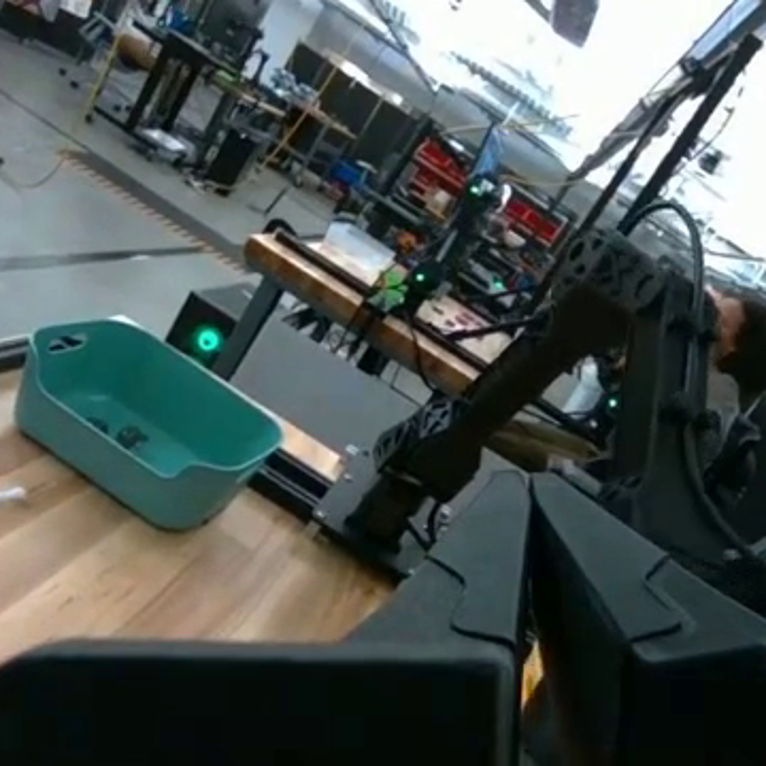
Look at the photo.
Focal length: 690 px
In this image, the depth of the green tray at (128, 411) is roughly 0.67 m.
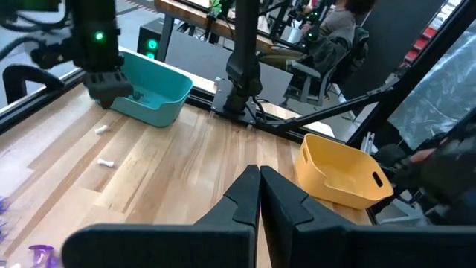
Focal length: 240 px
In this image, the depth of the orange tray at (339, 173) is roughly 0.64 m.
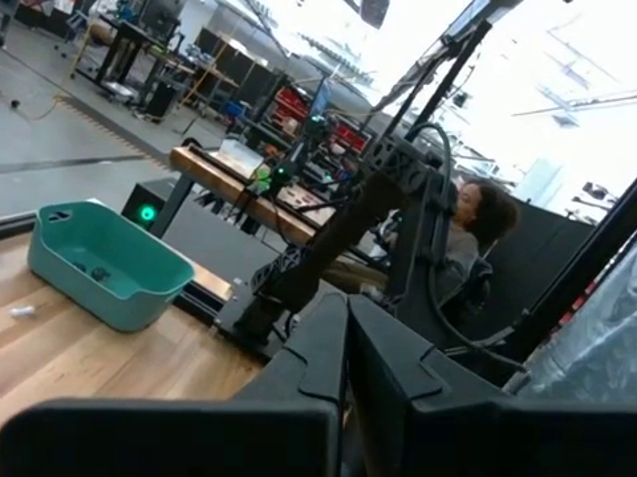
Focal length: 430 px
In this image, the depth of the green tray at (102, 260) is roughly 0.67 m.
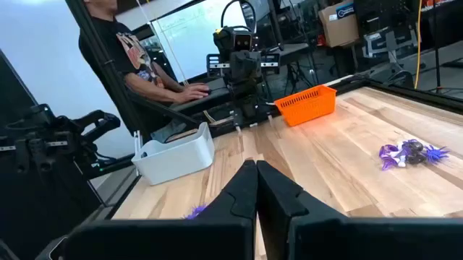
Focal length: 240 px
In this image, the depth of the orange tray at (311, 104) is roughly 0.61 m.
